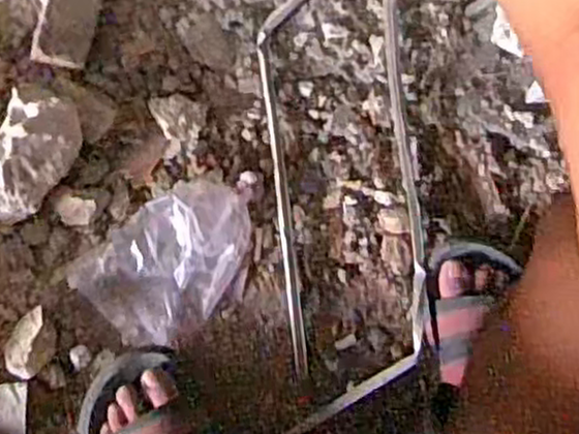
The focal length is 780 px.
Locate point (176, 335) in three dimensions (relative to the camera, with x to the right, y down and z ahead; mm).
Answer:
(-100, 105, 700)

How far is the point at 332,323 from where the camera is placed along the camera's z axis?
71.4 centimetres

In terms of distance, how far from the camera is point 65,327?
69.1 cm

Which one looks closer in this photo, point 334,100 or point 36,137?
point 36,137

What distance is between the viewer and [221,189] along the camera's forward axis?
0.698 metres

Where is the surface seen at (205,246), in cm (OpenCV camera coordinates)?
(-7.5, 2.6, 69.7)

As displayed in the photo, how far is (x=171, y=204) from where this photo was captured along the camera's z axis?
696mm

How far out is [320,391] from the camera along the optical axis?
703 mm

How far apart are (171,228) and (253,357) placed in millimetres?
137

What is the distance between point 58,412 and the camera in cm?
67.7

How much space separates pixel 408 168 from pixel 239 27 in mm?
202

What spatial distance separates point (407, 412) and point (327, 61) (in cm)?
32.4

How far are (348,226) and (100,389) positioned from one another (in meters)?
0.261

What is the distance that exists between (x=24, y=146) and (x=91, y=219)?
3.55 inches

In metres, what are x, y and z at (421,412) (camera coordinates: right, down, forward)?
(0.115, 0.171, 0.682)

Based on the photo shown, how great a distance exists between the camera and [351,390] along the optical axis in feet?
2.297

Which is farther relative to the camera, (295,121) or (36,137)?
(295,121)

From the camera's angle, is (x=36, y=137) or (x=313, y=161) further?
(x=313, y=161)

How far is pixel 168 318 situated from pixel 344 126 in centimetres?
23.5

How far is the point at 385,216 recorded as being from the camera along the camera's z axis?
2.332 feet

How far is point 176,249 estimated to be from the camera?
0.701 meters
